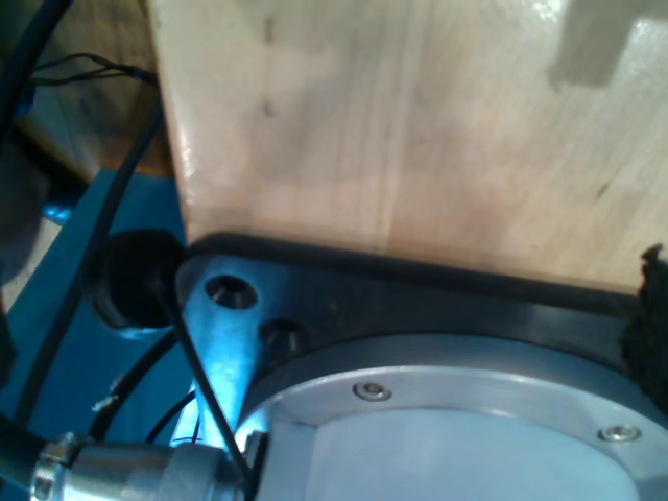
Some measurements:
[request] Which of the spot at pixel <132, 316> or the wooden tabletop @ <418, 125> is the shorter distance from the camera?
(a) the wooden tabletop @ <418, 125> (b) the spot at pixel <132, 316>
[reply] a
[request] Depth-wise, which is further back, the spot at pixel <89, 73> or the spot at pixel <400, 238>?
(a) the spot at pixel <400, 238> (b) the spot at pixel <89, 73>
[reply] b
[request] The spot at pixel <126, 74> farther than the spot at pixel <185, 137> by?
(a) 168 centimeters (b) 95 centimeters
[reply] b
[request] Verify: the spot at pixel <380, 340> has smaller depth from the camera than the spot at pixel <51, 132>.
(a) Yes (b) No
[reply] a
